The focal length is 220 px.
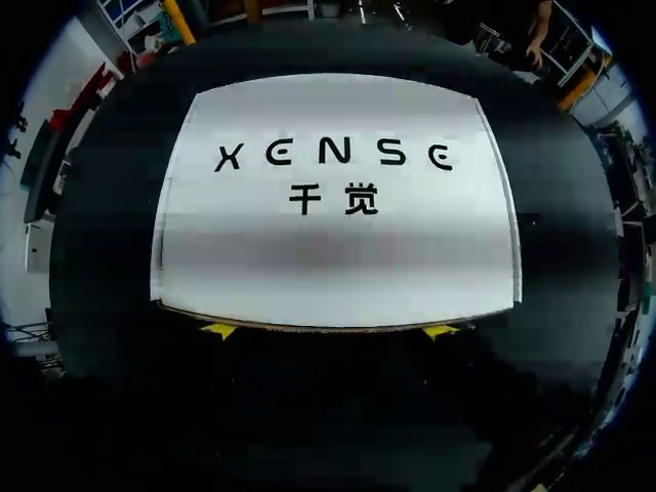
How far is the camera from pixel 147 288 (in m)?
0.121

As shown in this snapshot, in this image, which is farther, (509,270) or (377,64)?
(377,64)

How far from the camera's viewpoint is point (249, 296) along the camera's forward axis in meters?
0.083

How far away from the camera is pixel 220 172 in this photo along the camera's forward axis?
8.9cm

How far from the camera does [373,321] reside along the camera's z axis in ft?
0.265

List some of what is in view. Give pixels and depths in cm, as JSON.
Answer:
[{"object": "lid", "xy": [328, 205], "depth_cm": 8.7}]

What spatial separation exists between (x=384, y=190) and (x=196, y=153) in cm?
9.7

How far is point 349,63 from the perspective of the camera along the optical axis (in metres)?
0.155

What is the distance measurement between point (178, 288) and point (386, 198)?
0.341 ft

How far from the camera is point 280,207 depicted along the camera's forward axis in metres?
0.087

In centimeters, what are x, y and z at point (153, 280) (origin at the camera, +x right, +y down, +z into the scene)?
(-9.3, 2.1, 8.5)

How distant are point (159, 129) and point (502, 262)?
0.297m

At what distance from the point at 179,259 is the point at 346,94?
118mm

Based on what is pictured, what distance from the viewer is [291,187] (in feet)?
0.288

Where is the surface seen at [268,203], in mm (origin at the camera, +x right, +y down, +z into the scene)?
(-26, -16, 87)

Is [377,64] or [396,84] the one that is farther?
[377,64]

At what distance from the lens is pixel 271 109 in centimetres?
9.4
